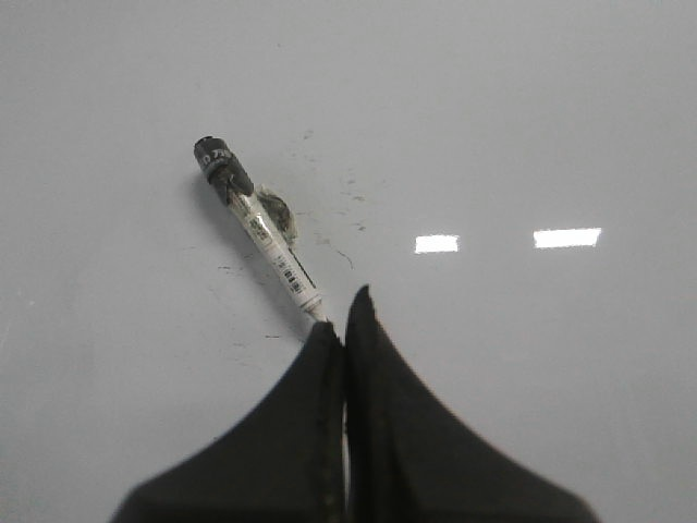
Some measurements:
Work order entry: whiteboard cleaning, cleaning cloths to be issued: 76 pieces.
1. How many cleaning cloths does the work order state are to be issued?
The work order states that 76 pieces are to be issued.
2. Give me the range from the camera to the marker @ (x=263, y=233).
roughly 30.3cm
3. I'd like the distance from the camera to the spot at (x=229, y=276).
roughly 32.6cm
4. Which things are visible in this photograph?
The view contains a white marker with a dark end, a small mottled dark item beside it, two bright white rectangles, and dark pointed gripper fingers.
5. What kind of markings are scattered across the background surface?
Small dark smudges and specks
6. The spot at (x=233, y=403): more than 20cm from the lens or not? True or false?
true
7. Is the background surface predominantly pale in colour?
Yes, the background surface is predominantly pale grey.
